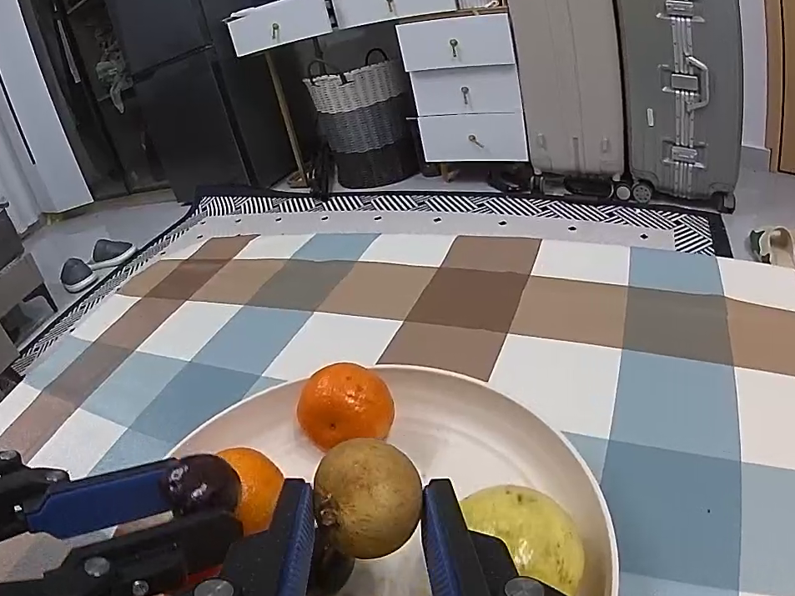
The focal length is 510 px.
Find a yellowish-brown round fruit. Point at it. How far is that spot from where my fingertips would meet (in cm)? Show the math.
Where the fingertips would meet: pixel (370, 512), depth ≈ 12.9 cm
Yellowish-brown round fruit: pixel (366, 486), depth ≈ 12.7 cm
Forward = object depth - fingertip depth = 12.7 - 12.9 = -0.2 cm
Right of the fingertips ≈ -0.1 cm
Down from the fingertips ≈ -0.8 cm
Straight-line distance = √(forward² + right² + down²) = √((-0.2)² + (-0.1)² + (-0.8)²) = 0.8 cm
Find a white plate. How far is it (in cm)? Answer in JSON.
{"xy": [459, 429], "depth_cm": 27.1}
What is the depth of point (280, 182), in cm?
252.1
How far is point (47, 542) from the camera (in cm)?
28.9
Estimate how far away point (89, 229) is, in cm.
304.8
